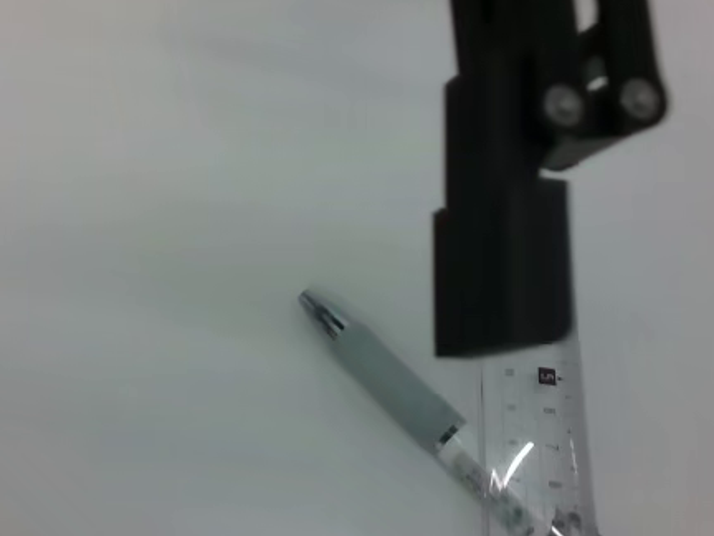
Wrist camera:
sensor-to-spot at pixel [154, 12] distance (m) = 0.31
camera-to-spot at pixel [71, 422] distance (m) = 0.25
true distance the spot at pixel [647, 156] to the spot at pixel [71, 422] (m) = 0.18
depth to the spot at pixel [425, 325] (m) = 0.27
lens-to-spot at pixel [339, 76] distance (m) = 0.31
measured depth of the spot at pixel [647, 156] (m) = 0.31
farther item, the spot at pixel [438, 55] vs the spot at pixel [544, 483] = spot at pixel [438, 55]
